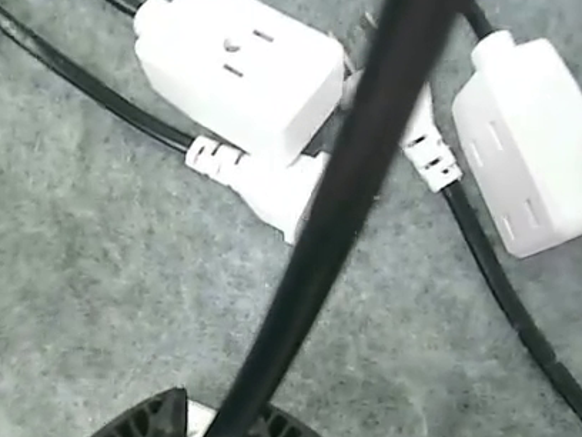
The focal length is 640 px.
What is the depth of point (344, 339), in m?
0.182
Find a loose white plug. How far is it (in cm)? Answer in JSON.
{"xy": [264, 182], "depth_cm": 17.3}
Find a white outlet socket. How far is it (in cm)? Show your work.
Location: (236, 60)
Endpoints: (134, 19), (330, 114)
Span in the image = √((330 − 134)² + (114 − 19)²) = 218 px
True span ≈ 5.9 cm
Depth = focal length × true span ÷ span in the image = 640 × 5.9 ÷ 218 = 17.3 cm
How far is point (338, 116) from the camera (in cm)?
18.5
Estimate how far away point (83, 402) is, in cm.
17.8
